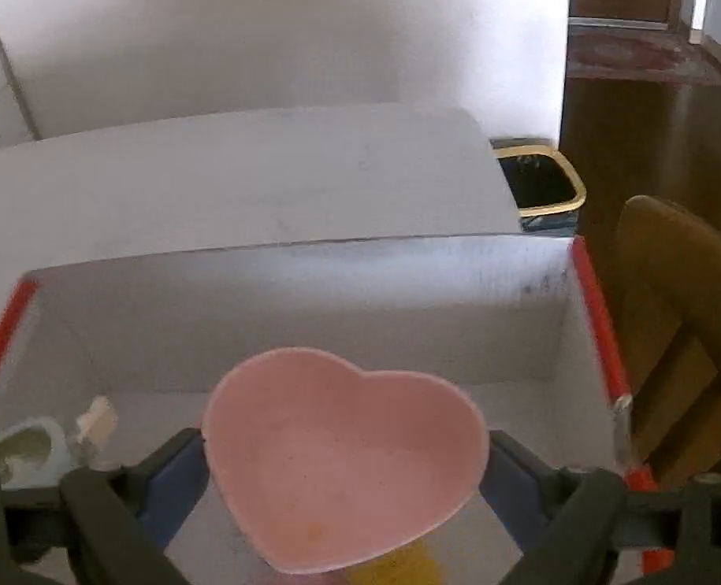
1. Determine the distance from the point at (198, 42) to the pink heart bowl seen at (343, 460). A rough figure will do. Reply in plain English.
120 centimetres
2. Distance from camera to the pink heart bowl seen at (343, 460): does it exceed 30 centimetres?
No.
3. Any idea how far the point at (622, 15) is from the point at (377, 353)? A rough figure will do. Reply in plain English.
Best guess: 281 centimetres.
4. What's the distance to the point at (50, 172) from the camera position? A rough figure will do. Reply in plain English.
Its depth is about 55 centimetres.
